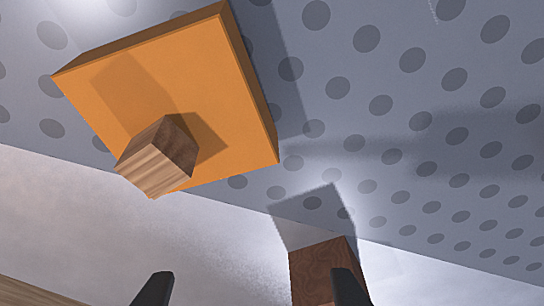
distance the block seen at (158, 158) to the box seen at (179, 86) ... 2.9 cm.
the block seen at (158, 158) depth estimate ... 11.5 cm.
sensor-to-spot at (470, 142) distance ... 17.6 cm.
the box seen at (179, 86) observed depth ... 12.0 cm.
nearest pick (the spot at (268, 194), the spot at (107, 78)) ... The spot at (107, 78).
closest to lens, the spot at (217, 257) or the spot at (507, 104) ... The spot at (507, 104).
